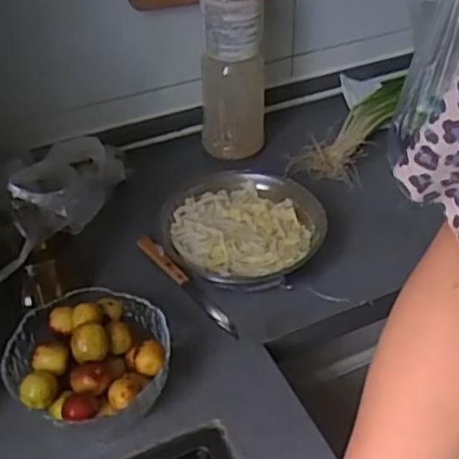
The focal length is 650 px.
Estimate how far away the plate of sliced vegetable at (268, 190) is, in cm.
82.8
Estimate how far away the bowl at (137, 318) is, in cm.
65.4
